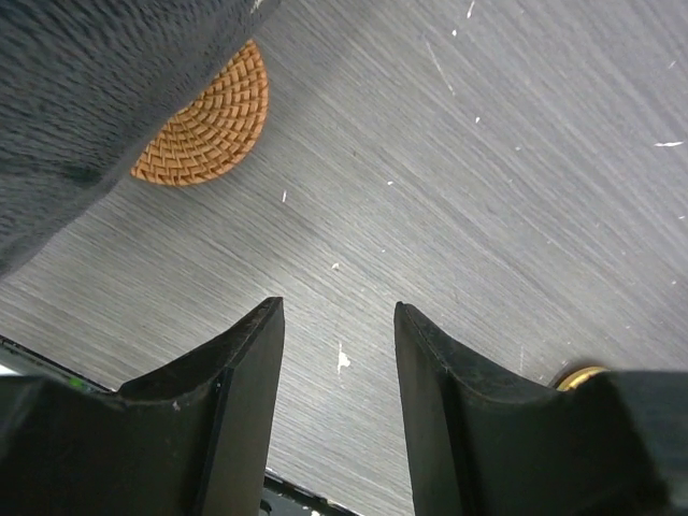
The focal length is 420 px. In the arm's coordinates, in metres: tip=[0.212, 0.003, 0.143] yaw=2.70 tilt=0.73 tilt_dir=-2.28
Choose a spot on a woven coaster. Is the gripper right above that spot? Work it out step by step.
Woven coaster: pixel (209, 137)
Where the gripper would land: (292, 248)
Gap right in the image ≈ -0.049 m
Gap up in the image ≈ 0.069 m
Image right, in the arm's axes = (cos(yaw), sin(yaw)) = (cos(2.70), sin(2.70)) = (-0.904, 0.427)
Image up, in the arm's axes = (-sin(yaw), cos(yaw)) = (-0.427, -0.904)
Move = gap right × image right + gap up × image up = -0.049 × (-0.904, 0.427) + 0.069 × (-0.427, -0.904) = (0.015, -0.083) m
New position = tip + move = (0.212, 0.003) + (0.015, -0.083) = (0.227, -0.080) m
Length of the move = √(0.015² + (-0.083)²) = 0.084 m
Lined up (within 0.02 m)? 0.084 ≥ 0.02, so no
